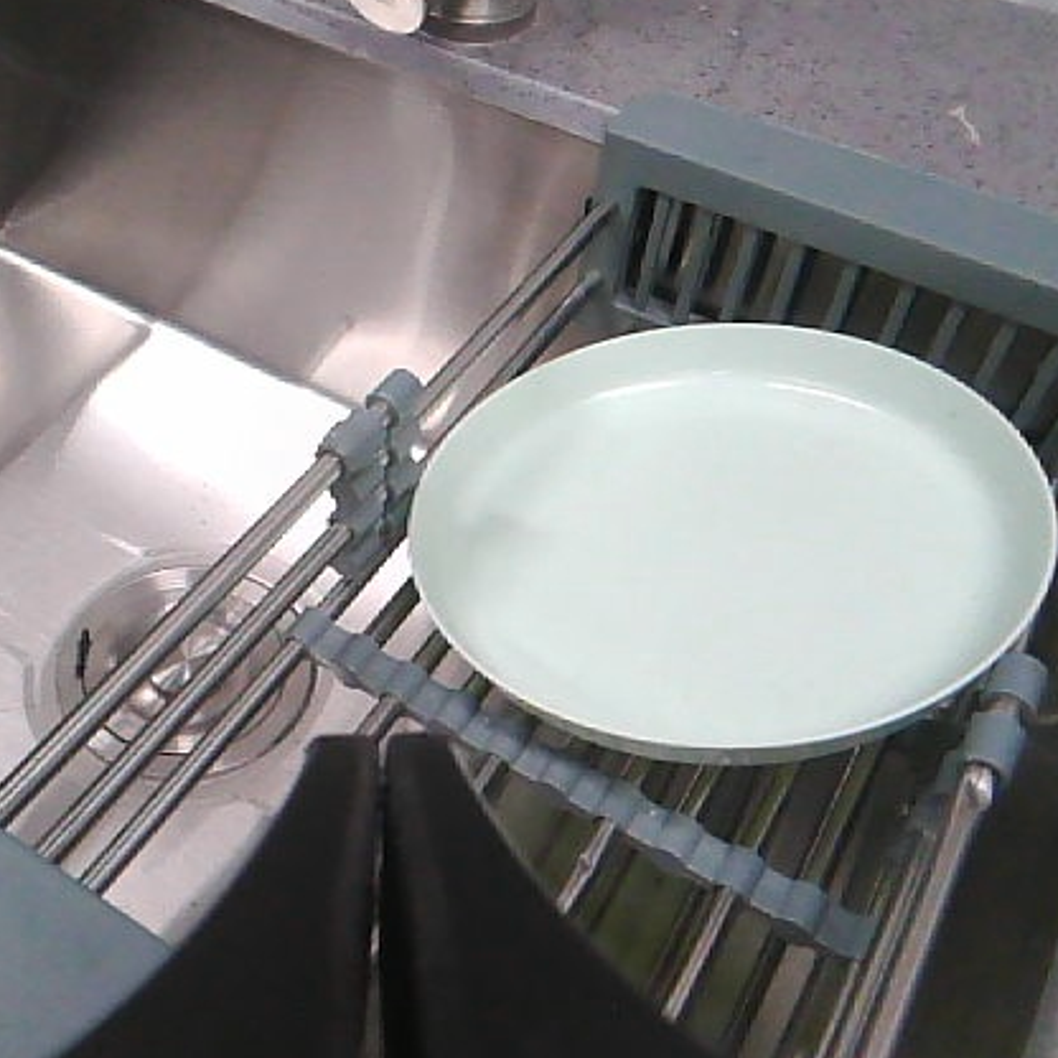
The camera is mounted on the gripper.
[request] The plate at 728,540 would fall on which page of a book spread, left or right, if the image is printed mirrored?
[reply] Left.
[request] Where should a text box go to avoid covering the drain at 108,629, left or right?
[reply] Right.
